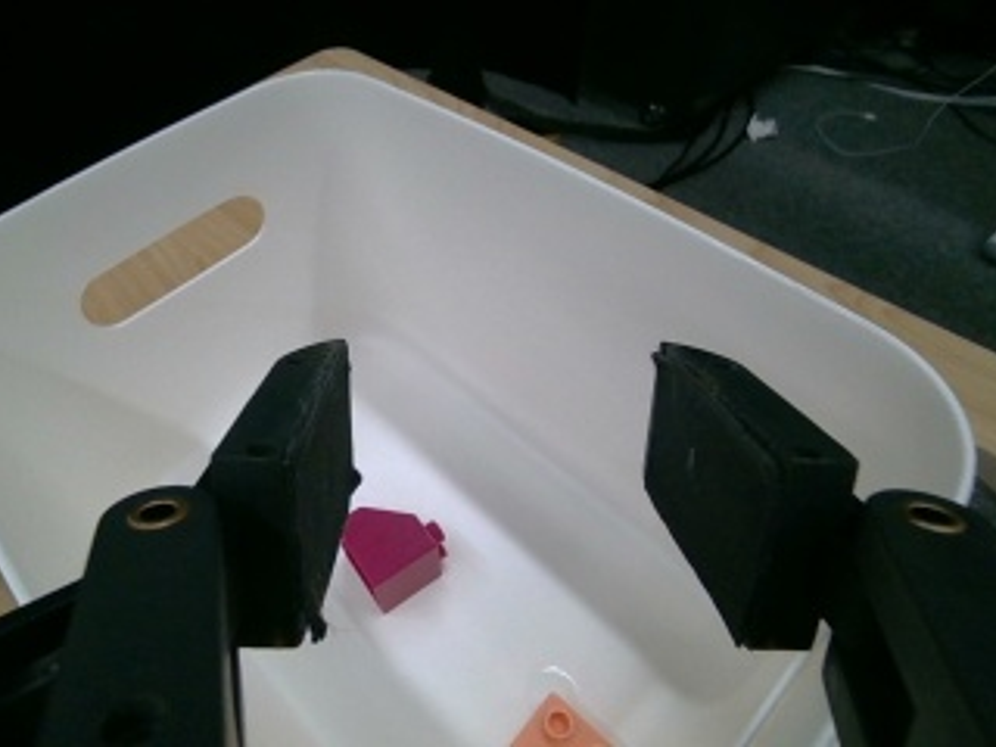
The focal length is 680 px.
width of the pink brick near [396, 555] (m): 0.033
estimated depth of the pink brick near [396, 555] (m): 0.257
